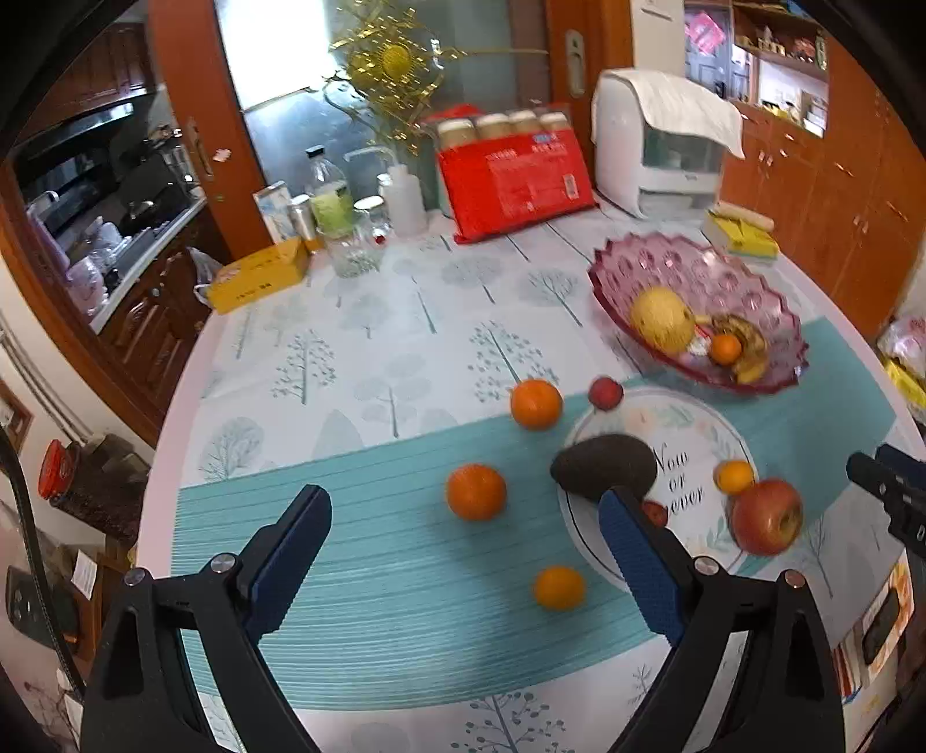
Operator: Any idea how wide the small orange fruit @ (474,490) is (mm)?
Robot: About 44 millimetres.
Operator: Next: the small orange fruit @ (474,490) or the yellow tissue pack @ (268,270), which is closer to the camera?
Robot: The small orange fruit.
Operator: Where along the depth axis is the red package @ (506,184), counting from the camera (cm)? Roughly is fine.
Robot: About 48 centimetres.
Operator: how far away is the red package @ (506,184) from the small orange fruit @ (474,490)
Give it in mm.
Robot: About 459 millimetres.
